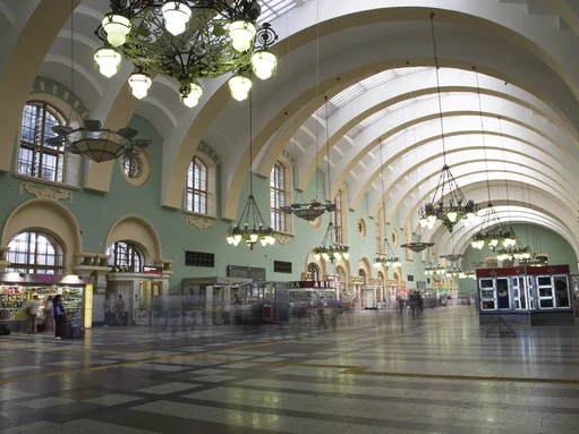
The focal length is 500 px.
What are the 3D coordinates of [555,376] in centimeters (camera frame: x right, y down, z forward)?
(321, 192, 602)

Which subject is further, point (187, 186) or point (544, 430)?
point (187, 186)

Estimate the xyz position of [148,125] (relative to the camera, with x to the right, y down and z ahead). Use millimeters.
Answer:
(-6396, -4179, 22544)

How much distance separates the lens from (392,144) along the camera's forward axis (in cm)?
3479

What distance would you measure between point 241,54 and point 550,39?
10446mm

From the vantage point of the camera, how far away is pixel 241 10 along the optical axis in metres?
6.82

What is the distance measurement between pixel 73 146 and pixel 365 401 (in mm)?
9410

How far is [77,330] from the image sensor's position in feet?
46.3

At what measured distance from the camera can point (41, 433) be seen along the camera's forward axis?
395cm

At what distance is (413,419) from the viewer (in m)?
4.12

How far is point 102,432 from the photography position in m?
3.96

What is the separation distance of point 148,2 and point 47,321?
13014 millimetres

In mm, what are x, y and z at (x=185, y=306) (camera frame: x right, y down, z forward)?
(-3772, 3237, 17931)

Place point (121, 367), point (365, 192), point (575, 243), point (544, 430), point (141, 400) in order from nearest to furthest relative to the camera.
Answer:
point (544, 430), point (141, 400), point (121, 367), point (365, 192), point (575, 243)

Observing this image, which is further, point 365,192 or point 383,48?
point 365,192

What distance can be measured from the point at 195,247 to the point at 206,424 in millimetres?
20507

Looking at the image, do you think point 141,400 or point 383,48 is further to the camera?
point 383,48

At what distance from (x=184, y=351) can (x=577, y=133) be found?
48.1 ft

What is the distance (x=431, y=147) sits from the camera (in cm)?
3664

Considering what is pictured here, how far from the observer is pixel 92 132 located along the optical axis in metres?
10.9

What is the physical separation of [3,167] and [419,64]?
15627 millimetres

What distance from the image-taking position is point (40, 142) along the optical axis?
18.5m

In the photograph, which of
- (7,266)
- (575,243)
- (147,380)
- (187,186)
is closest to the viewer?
(147,380)
